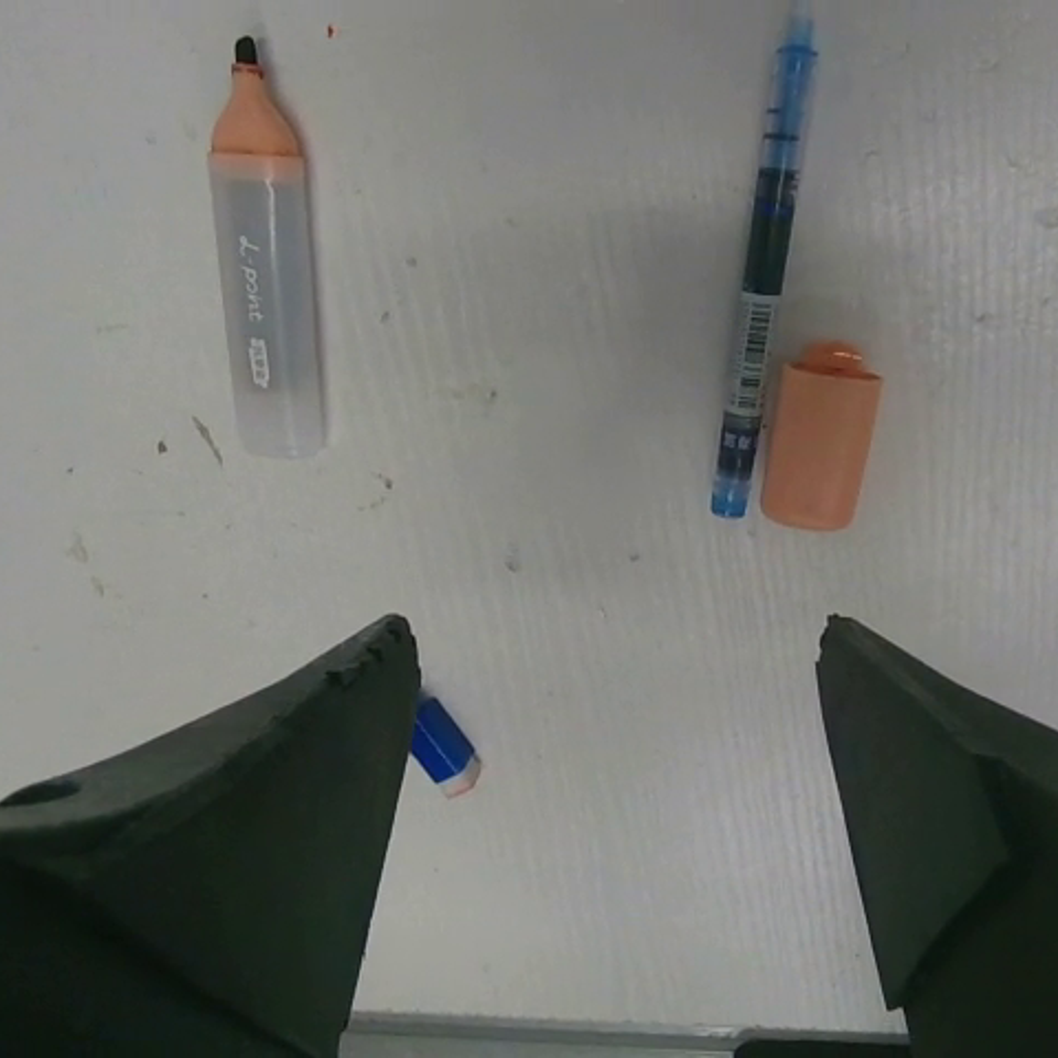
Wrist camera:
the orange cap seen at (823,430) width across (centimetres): 2.3
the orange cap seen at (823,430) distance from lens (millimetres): 203
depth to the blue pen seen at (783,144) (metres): 0.194
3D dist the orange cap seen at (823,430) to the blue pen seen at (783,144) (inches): 2.6
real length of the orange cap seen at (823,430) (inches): 1.8
